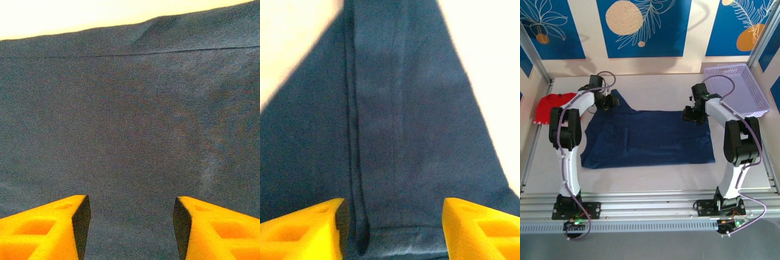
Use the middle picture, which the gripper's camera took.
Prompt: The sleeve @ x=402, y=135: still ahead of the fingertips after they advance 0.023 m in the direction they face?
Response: Yes.

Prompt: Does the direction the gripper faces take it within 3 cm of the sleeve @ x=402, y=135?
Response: Yes.

